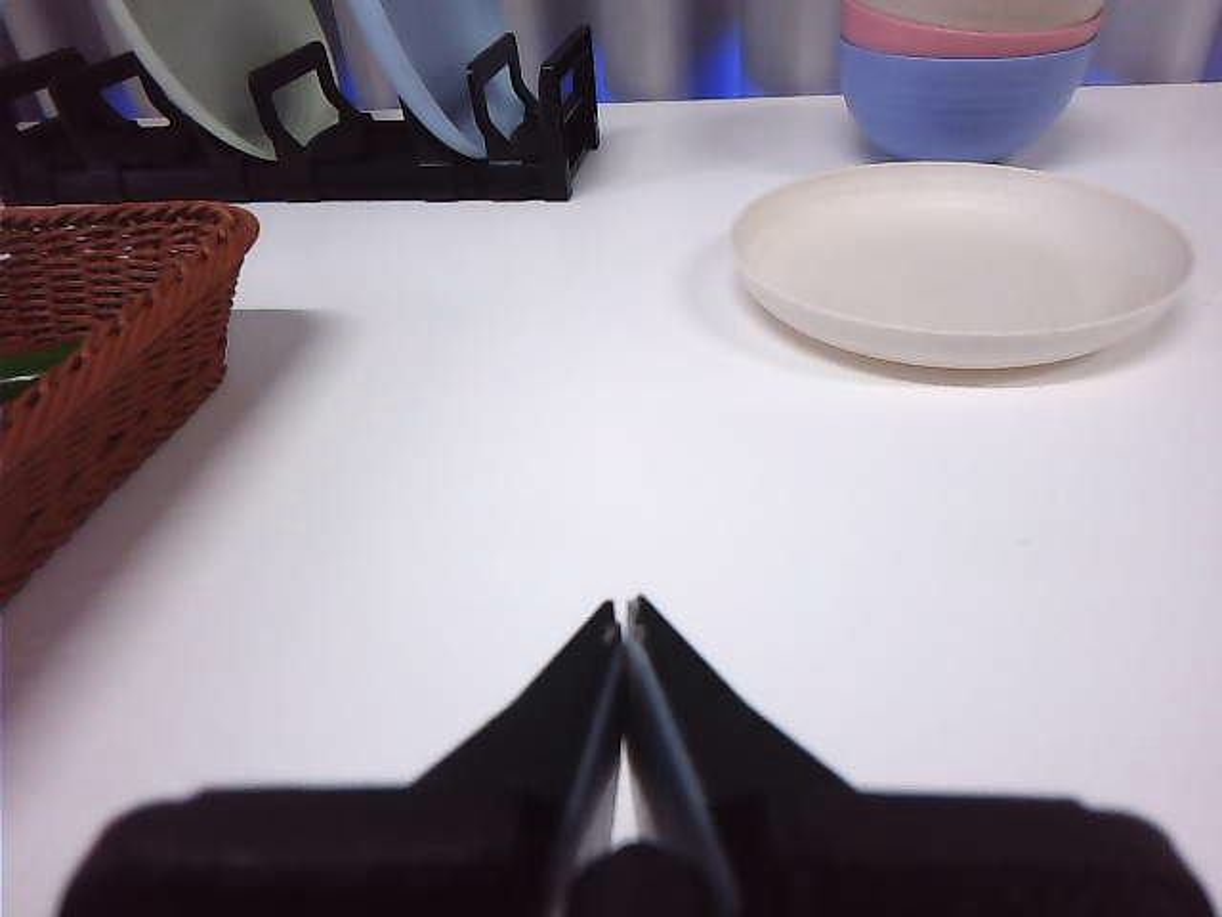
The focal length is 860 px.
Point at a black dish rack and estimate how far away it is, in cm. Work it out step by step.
Position in the image: (86, 153)
Edges: (294, 51), (301, 198)
Size in pixels = √((301 − 294)² + (198 − 51)²) = 147 px
Actual size ≈ 10.2 cm
Distance = focal length × actual size ÷ size in pixels = 860 × 10.2 ÷ 147 = 59.7 cm
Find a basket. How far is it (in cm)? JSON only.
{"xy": [167, 306], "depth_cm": 30.9}
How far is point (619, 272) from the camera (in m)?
0.459
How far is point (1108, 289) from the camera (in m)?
0.389
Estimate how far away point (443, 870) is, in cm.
5.3
